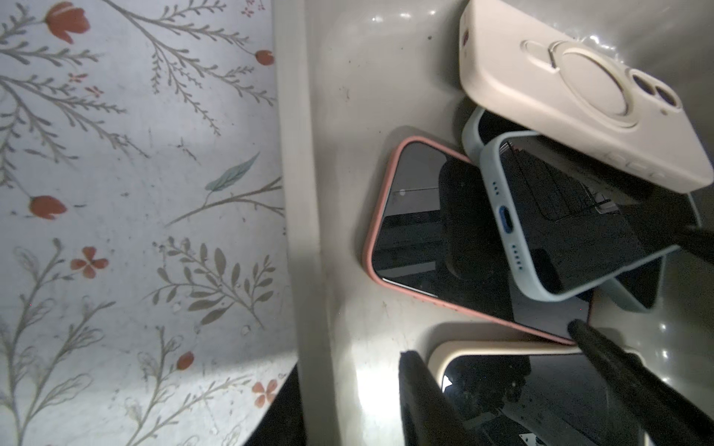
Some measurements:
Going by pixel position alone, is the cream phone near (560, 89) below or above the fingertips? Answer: above
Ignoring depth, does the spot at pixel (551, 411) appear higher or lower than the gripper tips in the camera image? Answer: lower
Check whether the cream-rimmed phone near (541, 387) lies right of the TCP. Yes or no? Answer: yes
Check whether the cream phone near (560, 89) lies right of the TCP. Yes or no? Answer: yes
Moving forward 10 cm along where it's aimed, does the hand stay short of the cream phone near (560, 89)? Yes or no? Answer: no
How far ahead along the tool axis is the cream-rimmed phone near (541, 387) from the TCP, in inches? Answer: 0.9 in
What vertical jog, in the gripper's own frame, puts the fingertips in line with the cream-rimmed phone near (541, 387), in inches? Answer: 1.9 in down
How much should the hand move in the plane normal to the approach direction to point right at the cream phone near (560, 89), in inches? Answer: 3.8 in right; 3.4 in up
